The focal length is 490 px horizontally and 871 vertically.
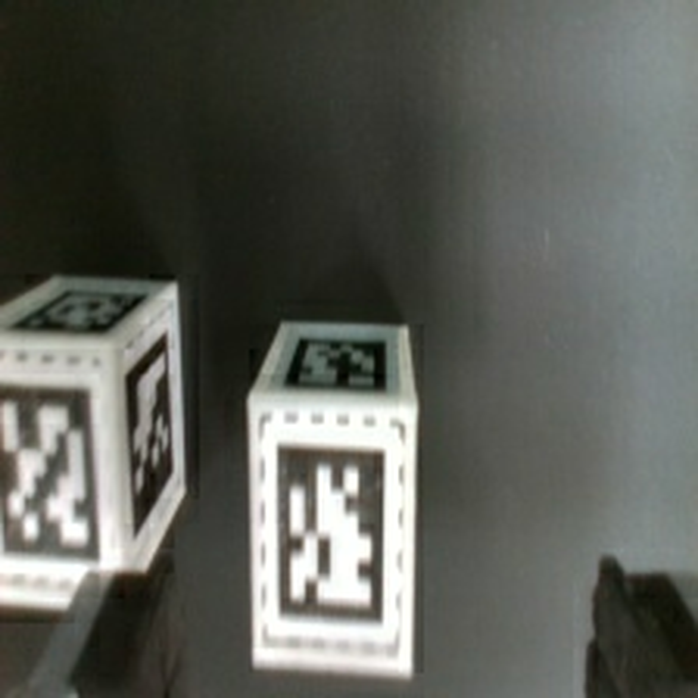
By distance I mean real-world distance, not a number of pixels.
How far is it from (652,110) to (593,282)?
24mm

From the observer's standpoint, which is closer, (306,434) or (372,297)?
(306,434)

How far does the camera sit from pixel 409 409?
8.9 centimetres

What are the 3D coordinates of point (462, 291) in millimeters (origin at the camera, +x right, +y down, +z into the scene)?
(26, -7, 116)

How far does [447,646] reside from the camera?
12.9 centimetres

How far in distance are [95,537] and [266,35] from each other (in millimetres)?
69

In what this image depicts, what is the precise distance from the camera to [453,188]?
0.370 ft

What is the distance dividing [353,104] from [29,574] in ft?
0.283

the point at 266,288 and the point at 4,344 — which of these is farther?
the point at 266,288

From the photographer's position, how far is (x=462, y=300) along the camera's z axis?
0.116 metres

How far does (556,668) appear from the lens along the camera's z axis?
12.8cm

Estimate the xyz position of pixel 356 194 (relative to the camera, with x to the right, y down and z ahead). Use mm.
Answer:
(1, -19, 114)

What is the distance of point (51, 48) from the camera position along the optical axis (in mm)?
112

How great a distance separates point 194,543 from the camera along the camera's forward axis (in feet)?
0.419

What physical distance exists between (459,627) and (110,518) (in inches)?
3.31

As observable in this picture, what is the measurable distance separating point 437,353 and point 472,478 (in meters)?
0.020

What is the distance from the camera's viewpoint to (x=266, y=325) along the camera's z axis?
11.9 centimetres

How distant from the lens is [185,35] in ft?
0.363

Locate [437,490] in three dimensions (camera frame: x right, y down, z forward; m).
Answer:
(0.021, 0.021, 0.123)

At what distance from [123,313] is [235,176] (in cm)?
3.0
